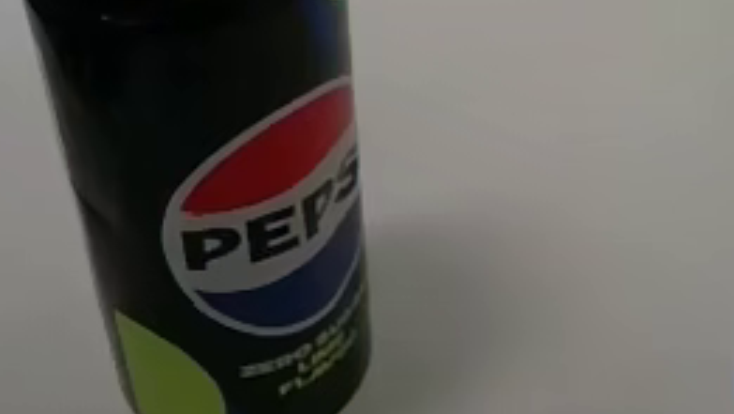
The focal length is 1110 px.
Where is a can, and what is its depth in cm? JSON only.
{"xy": [195, 54], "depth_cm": 15.9}
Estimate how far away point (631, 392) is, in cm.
21.6
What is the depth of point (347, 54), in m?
0.18
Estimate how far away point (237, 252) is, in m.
0.18
